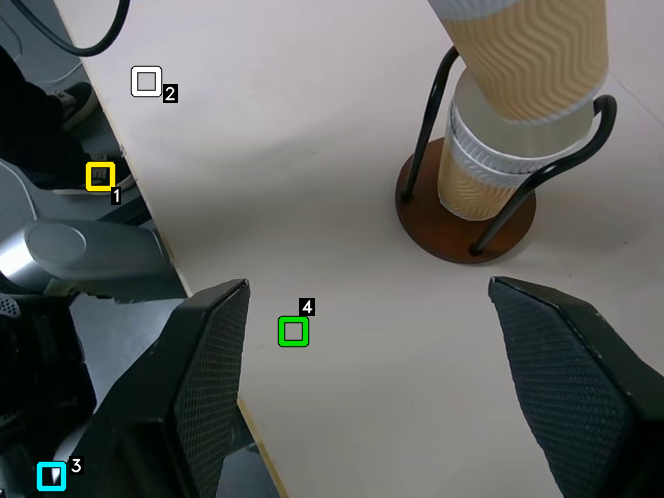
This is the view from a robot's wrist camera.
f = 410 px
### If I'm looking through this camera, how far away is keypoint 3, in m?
0.342m

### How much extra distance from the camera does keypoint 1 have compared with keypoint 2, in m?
0.790m

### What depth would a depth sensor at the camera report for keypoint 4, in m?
0.307m

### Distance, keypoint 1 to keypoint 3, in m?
1.017m

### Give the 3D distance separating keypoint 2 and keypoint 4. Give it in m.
0.276m

